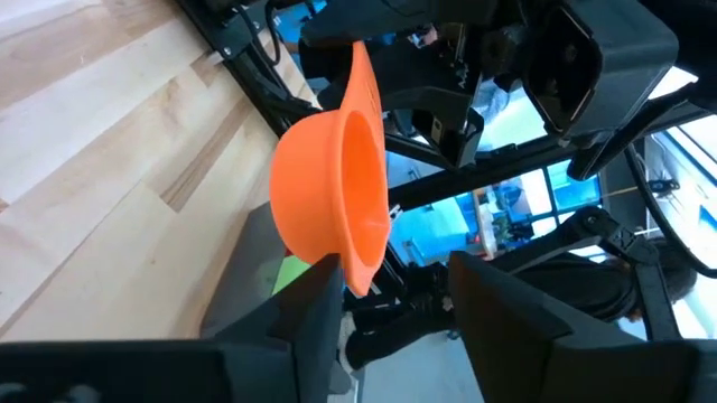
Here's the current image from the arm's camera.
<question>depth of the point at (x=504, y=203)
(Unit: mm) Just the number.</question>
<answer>3864</answer>
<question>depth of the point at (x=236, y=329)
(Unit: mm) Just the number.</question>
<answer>62</answer>
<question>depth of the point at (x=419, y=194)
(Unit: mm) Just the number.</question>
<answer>558</answer>
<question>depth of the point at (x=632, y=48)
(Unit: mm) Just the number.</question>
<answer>145</answer>
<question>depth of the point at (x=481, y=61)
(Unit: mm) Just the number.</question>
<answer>190</answer>
